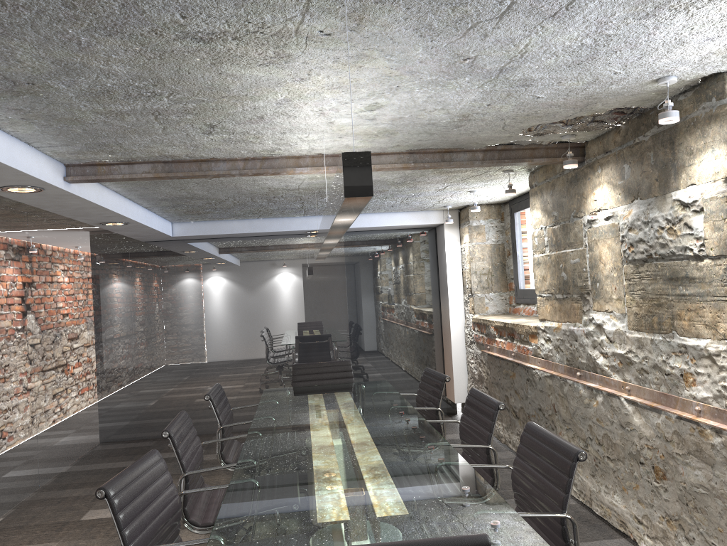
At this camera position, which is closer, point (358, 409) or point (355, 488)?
point (355, 488)

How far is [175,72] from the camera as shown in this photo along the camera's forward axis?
6.84ft

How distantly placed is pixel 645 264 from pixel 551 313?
1.21 meters

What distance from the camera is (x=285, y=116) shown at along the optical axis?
2.68m

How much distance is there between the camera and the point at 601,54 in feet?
7.05

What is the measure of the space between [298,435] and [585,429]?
1792 millimetres

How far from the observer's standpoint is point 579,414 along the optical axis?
3788 mm

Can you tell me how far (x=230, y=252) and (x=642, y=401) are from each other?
15.0 ft

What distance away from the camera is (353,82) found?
228 cm

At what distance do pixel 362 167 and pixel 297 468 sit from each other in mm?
1418

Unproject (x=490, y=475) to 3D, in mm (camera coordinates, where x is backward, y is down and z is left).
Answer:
(-2898, 930, -587)

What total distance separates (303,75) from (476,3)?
706 millimetres

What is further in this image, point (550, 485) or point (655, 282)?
point (655, 282)

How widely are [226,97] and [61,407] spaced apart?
13.5 ft

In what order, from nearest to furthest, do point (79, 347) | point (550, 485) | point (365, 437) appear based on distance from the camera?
point (550, 485), point (365, 437), point (79, 347)

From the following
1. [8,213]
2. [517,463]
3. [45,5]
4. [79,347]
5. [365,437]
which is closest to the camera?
[45,5]

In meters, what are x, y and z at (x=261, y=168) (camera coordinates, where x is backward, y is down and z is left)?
(-3.45, -0.57, 0.56)

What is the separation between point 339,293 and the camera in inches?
263

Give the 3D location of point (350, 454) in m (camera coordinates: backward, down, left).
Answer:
(-2.65, 0.76, 0.06)

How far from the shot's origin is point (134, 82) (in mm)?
2150

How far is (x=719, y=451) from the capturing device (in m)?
2.54

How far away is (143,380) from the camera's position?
6439 millimetres

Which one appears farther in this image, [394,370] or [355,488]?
[394,370]
